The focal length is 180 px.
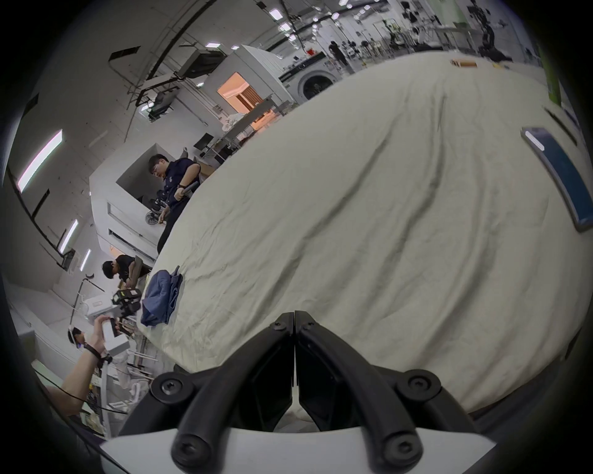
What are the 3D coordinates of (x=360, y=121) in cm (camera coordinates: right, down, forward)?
(13.0, -23.9, 29.4)

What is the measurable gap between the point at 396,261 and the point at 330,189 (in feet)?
0.46

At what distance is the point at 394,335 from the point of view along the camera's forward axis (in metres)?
0.11

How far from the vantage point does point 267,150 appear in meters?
0.57

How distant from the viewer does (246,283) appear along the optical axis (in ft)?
0.79

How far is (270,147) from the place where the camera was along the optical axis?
559 millimetres

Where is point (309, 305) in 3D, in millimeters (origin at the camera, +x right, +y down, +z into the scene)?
(12, 68, 167)

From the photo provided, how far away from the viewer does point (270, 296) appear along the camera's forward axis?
0.20 metres

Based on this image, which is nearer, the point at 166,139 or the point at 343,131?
the point at 343,131

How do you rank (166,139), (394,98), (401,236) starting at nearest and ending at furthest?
(401,236) < (394,98) < (166,139)

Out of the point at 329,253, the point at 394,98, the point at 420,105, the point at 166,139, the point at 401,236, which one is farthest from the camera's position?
the point at 166,139

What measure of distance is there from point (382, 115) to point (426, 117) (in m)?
0.10

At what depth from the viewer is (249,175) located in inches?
20.31

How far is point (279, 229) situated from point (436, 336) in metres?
0.23

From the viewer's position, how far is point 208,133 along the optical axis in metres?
5.39

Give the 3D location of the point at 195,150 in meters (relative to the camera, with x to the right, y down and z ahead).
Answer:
(-3.488, -3.006, 4.957)

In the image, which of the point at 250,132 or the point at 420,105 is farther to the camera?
the point at 250,132

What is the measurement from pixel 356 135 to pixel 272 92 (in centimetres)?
689.1

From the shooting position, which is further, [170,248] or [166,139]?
[166,139]

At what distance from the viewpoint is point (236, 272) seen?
0.27m

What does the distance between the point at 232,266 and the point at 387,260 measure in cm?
24.3

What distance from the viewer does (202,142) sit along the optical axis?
491.1cm

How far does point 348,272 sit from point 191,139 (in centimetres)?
691.8
